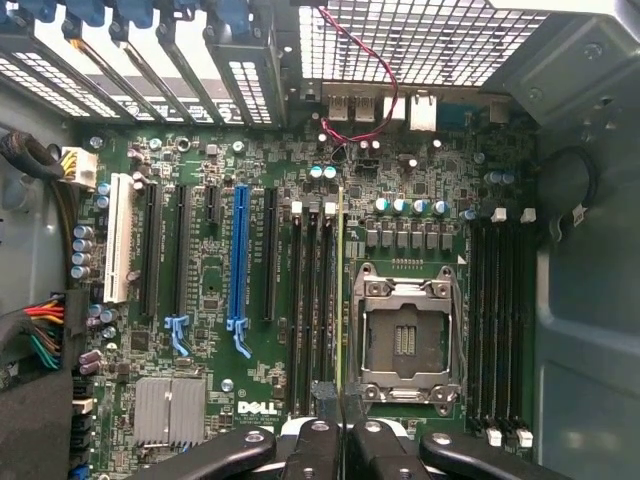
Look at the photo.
Say the depth of the point at (247, 75).
[A] 60 mm
[B] 109 mm
[C] 361 mm
[D] 198 mm
D
From the camera, how far is the point at (322, 376)?
[A] 589 mm
[B] 123 mm
[C] 270 mm
C
Is it the case that the point at (69, 50) is closer to the camera than the point at (317, 319)?
[A] No
[B] Yes
B
